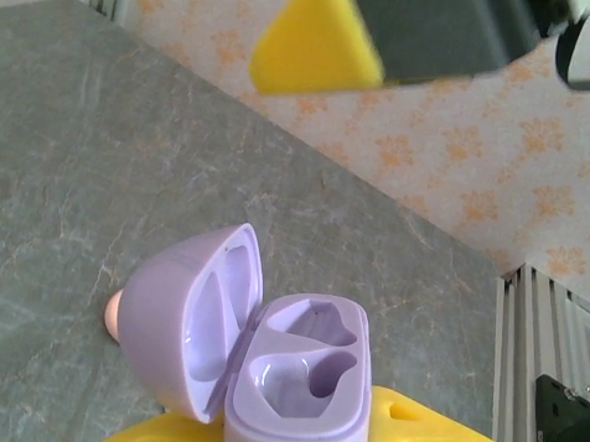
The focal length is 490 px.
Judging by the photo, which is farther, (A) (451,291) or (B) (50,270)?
(A) (451,291)

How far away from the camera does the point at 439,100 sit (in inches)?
25.21

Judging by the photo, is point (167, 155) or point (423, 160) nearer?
point (167, 155)

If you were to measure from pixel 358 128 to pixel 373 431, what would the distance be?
2.138ft

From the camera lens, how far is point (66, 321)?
0.338 meters

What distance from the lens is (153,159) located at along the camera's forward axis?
0.510m

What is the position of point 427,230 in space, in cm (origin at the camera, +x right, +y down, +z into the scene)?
(17.5, 1.3, 64.8)

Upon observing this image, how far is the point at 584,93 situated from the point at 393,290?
1.080 feet

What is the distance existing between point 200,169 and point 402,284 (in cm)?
25.6

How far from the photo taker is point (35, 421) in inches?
11.18

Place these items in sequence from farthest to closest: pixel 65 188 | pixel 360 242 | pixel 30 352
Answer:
pixel 360 242
pixel 65 188
pixel 30 352

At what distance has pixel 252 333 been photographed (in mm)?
87

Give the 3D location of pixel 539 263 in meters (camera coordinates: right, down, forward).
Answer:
(0.350, 0.060, 0.694)

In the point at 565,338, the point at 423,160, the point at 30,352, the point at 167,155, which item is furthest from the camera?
the point at 423,160

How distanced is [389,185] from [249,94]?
9.79 inches

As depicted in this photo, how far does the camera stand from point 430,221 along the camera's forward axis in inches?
28.50

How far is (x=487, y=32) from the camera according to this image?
0.422 feet

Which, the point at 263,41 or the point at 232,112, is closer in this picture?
the point at 263,41

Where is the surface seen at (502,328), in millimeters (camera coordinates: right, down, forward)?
(251, 131, 585)

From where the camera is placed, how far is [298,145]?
663mm

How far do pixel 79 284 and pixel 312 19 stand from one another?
30.4cm

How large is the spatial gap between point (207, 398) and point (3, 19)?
26.16 inches

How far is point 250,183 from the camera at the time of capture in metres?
0.553
